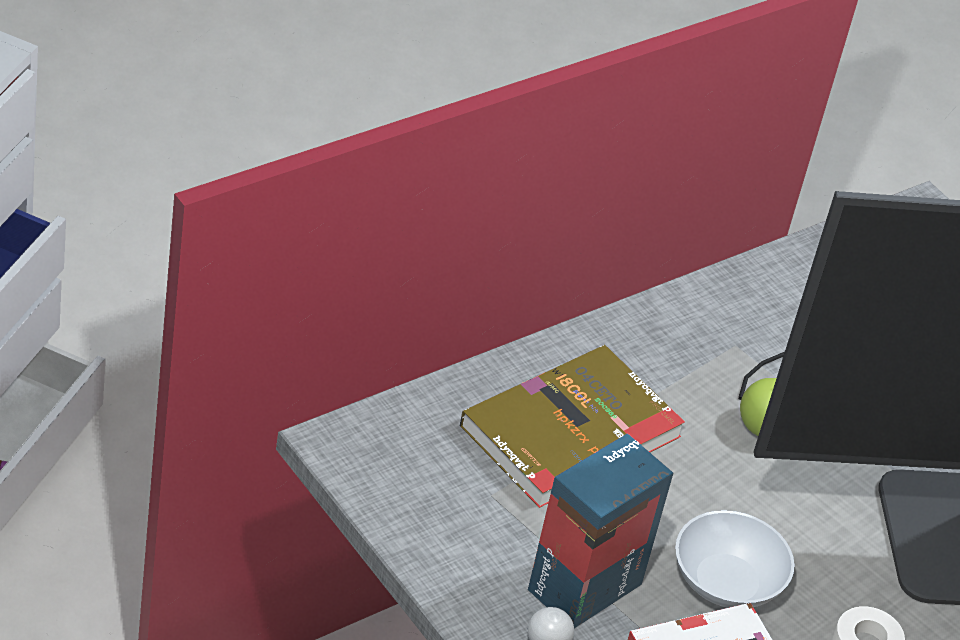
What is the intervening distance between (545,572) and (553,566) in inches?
0.67

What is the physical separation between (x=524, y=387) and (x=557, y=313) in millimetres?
461

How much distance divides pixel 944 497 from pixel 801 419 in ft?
0.82

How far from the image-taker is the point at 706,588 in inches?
97.82

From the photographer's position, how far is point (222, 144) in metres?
3.89

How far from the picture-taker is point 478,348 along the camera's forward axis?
3022 millimetres

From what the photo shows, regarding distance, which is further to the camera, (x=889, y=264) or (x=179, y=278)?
(x=179, y=278)

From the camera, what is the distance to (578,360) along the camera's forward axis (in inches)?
104.66

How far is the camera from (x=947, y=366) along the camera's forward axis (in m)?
2.40

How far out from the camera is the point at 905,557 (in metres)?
2.54

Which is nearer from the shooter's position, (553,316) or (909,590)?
(909,590)

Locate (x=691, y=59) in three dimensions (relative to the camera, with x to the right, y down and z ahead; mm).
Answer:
(235, -290, 2893)

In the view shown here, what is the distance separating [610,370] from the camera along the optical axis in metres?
2.65

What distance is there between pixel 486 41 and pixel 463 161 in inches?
55.76

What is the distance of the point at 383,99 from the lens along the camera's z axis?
4.02 m

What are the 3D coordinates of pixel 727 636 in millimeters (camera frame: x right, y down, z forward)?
(223, 285, 2345)

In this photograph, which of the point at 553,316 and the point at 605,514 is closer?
the point at 605,514
